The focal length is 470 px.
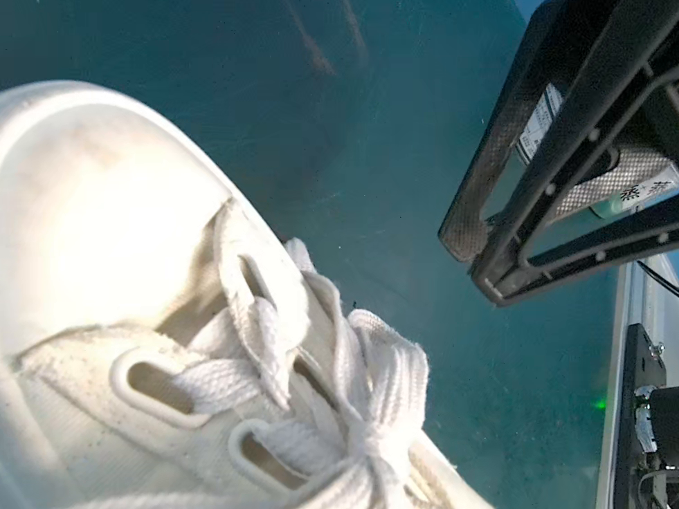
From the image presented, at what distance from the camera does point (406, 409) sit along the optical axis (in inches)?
4.51

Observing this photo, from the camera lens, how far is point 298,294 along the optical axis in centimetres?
13.5

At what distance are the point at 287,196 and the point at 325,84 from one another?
0.234 ft

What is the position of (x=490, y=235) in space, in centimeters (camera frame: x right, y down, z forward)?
(4.6, -0.4, 14.5)

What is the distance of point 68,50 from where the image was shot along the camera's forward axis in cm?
16.3

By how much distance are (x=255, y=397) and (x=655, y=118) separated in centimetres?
12.4

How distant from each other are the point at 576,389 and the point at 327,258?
0.787 ft

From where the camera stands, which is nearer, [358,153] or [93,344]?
[93,344]

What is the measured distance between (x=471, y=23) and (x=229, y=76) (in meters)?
0.258

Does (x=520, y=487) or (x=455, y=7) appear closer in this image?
(x=520, y=487)

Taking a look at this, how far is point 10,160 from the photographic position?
0.098m

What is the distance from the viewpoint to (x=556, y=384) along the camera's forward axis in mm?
318

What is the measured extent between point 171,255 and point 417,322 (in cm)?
15.1

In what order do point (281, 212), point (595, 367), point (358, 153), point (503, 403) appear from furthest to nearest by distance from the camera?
point (595, 367), point (503, 403), point (358, 153), point (281, 212)

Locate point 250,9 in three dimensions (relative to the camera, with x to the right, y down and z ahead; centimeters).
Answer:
(-4.1, -10.4, 22.7)

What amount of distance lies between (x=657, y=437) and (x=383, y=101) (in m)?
0.336

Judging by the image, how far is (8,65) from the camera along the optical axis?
149 mm

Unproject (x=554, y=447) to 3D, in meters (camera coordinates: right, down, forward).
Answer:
(0.140, 0.119, 0.294)

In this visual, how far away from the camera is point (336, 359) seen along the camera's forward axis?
126 mm

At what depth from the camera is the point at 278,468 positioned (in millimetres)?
105

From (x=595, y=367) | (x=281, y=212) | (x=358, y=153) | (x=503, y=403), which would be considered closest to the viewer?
(x=281, y=212)

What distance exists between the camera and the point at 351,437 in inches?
4.12
